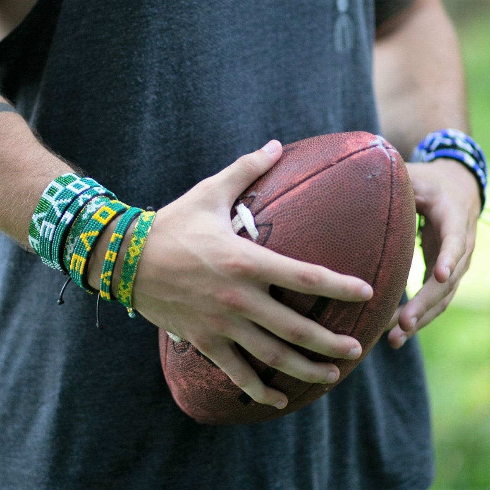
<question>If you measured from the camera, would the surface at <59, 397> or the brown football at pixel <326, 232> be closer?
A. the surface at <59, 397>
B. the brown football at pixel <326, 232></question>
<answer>B. the brown football at pixel <326, 232></answer>
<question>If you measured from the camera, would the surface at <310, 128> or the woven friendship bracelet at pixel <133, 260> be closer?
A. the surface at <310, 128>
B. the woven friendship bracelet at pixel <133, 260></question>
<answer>B. the woven friendship bracelet at pixel <133, 260></answer>
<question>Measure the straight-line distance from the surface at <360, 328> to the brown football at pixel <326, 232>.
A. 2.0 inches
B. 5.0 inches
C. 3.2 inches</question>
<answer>C. 3.2 inches</answer>
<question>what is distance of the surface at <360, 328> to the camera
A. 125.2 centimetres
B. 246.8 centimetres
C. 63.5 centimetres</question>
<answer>C. 63.5 centimetres</answer>
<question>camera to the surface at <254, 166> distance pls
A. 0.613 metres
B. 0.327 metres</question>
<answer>A. 0.613 metres</answer>
